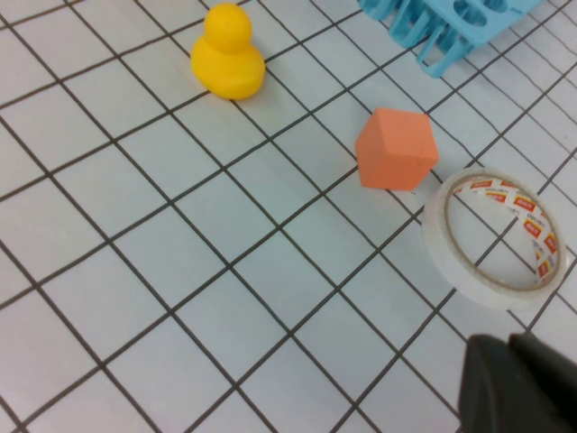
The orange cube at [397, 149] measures 6 cm across.
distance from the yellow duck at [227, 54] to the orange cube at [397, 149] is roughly 12 cm
